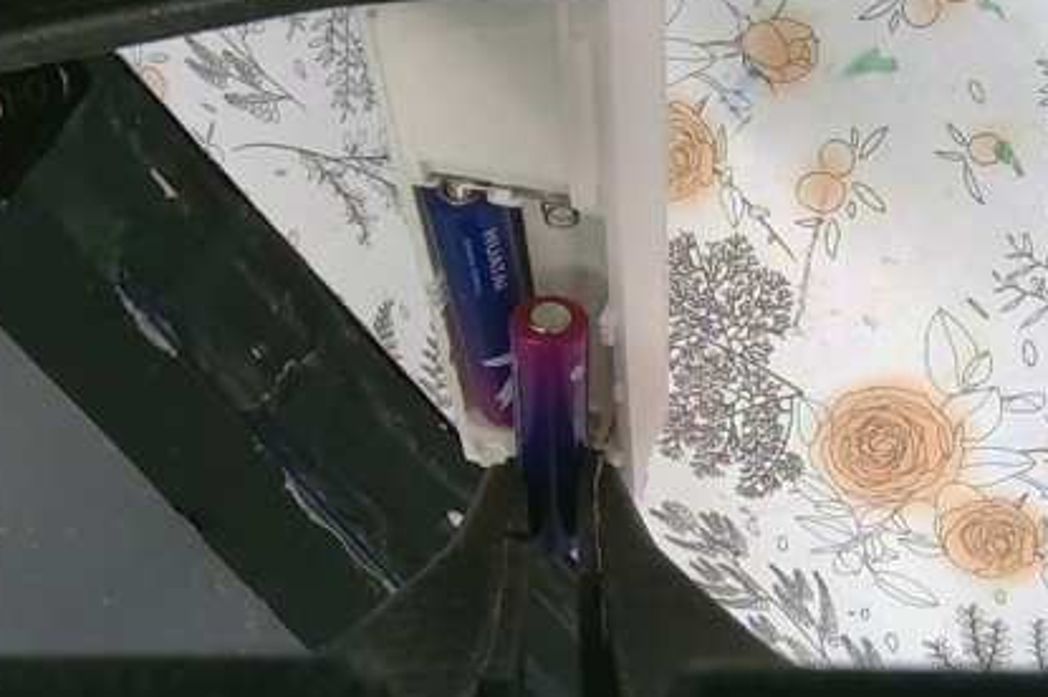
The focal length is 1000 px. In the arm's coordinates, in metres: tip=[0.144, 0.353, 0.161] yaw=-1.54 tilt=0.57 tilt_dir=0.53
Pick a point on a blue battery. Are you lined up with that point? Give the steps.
Blue battery: pixel (470, 231)
Where the gripper would land: (719, 243)
Error right in the image: about -0.006 m
Error up in the image: about 0.042 m
Image right, in the arm's axes = (cos(yaw), sin(yaw)) = (cos(-1.54), sin(-1.54)) = (0.031, -1.000)
Image up, in the arm's axes = (-sin(yaw), cos(yaw)) = (1.000, 0.031)
Move = error right * image right + error up * image up = -0.006 * (0.031, -1.000) + 0.042 * (1.000, 0.031) = (0.042, 0.007) m
Goal = tip + move = (0.144, 0.353) + (0.042, 0.007) = (0.186, 0.360) m
Distance to move = sqrt(0.042^2 + 0.007^2) = 0.043 m
Lined up (within 0.02 m)? 0.043 >= 0.02, so no
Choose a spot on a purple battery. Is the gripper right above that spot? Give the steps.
Purple battery: pixel (549, 327)
Where the gripper would land: (719, 243)
Error right in the image: about 0.003 m
Error up in the image: about 0.029 m, ignoring height (the point only appears below the landing spot because of the viewpoint)
Image right, in the arm's axes = (cos(yaw), sin(yaw)) = (cos(-1.54), sin(-1.54)) = (0.031, -1.000)
Image up, in the arm's axes = (-sin(yaw), cos(yaw)) = (1.000, 0.031)
Move = error right * image right + error up * image up = 0.003 * (0.031, -1.000) + 0.029 * (1.000, 0.031) = (0.029, -0.002) m
Goal = tip + move = (0.144, 0.353) + (0.029, -0.002) = (0.173, 0.351) m
Distance to move = sqrt(0.029^2 + (-0.002)^2) = 0.029 m
Lined up (within 0.02 m)? 0.029 >= 0.02, so no
